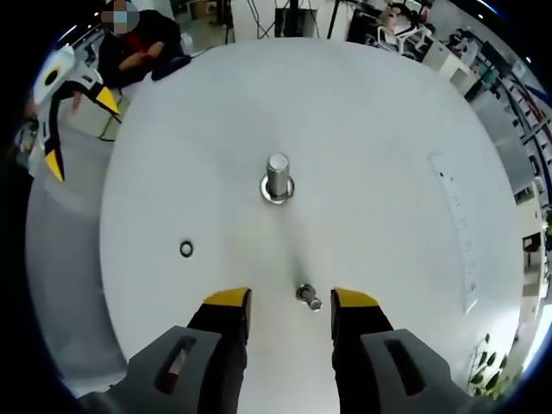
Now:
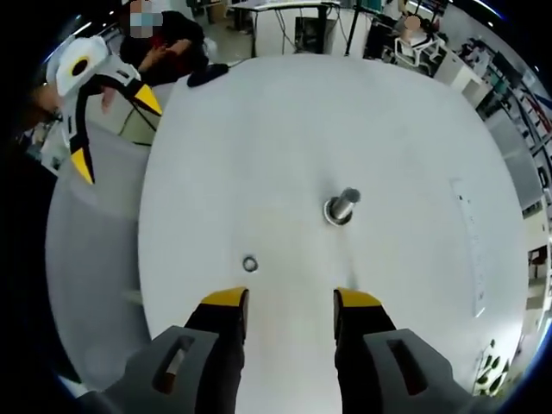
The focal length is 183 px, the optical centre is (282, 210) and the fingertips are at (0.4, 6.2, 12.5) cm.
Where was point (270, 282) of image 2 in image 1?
[216, 269]
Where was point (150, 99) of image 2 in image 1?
[108, 99]
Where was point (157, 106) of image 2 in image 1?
[114, 105]
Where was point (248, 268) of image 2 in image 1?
[185, 254]
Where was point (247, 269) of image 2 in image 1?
[184, 254]
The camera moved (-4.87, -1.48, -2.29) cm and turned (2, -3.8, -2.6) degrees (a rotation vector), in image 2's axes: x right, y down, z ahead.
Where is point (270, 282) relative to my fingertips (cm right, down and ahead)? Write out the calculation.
In image 1: (216, 269)
Lens distortion: too large to triangulate
Estimated depth ≈ 20.4 cm
Right of the camera ≈ -1.4 cm
Down from the camera ≈ 8.4 cm
From the fingertips = (right, down, depth) - fingertips = (-1.4, 8.4, 20.4) - (0.4, 6.2, 12.5) = (-1.8, 2.2, 7.9) cm
Is that point where the fingertips would close? no
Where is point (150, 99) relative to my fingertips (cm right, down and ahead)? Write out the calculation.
In image 1: (108, 99)
Lens distortion: too large to triangulate
Estimated depth ≈ 14.6 cm
Right of the camera ≈ -15.9 cm
Down from the camera ≈ -13.4 cm
From the fingertips = (right, down, depth) - fingertips = (-15.9, -13.4, 14.6) - (0.4, 6.2, 12.5) = (-16.3, -19.6, 2.1) cm
Is that point where the fingertips would close? no
